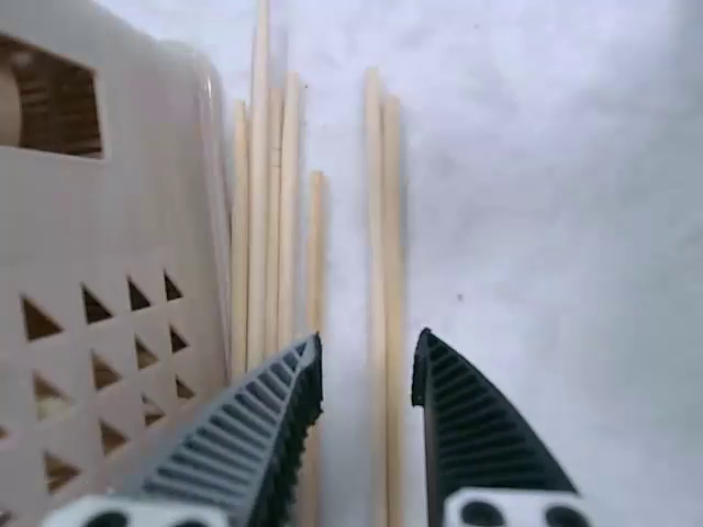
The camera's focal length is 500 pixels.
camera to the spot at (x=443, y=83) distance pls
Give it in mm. 154
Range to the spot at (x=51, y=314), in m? 0.107
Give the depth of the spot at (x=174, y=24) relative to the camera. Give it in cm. 17.4
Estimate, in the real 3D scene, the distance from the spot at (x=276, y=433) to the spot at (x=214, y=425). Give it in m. 0.013
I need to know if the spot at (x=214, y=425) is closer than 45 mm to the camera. Nope.
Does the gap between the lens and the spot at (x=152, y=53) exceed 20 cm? Nope.
